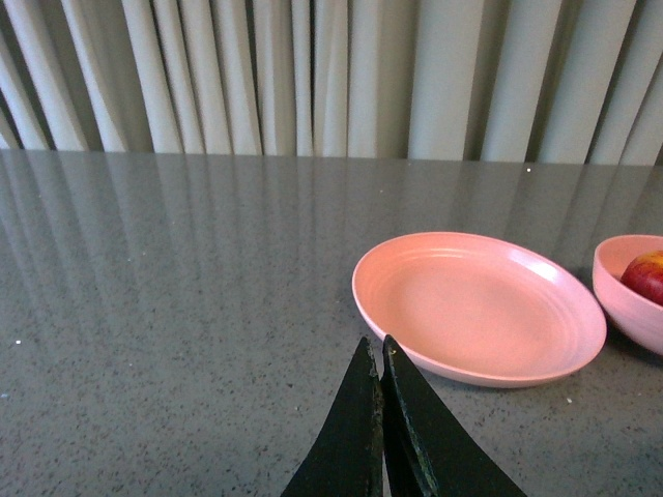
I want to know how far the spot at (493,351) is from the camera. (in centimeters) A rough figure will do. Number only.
31

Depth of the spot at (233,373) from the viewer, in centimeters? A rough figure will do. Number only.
29

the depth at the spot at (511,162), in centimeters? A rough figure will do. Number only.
73

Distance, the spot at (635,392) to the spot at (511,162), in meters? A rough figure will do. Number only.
0.53

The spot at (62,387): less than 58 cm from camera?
yes

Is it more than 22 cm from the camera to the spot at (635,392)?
yes

